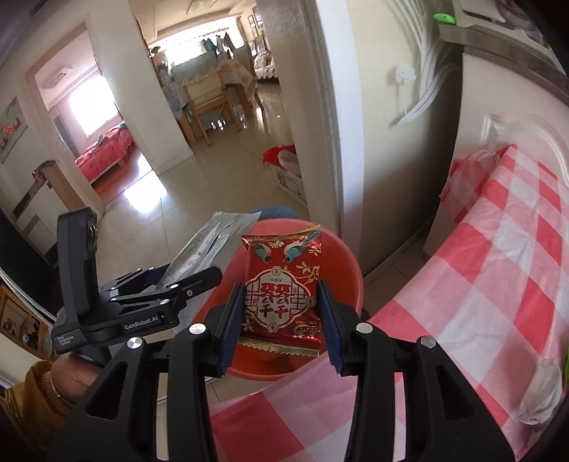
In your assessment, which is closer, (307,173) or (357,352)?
(357,352)

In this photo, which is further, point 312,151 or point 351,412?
point 312,151

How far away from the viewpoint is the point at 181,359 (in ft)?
0.19

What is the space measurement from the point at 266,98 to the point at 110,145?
8.453ft

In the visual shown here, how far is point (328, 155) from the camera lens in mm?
330

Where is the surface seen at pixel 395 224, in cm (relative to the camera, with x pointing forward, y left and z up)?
(61.3, -35.4, 2.3)

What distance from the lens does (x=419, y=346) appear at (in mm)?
62

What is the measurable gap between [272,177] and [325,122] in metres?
1.08

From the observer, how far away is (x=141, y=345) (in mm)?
62

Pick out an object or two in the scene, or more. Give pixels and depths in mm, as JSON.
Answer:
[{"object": "grey packet", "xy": [210, 242], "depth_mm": 231}, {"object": "red snack wrapper", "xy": [283, 284], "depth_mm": 121}]

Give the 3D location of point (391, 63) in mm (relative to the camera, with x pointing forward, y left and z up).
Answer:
(261, -194, 298)

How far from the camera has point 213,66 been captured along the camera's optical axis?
143.1 cm

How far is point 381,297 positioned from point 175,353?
750mm

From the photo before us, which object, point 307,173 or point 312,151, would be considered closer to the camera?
point 312,151

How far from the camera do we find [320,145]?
357mm

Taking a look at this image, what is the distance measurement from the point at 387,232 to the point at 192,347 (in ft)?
2.16

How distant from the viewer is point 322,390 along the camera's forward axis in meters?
0.11

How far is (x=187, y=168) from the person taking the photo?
1816 millimetres
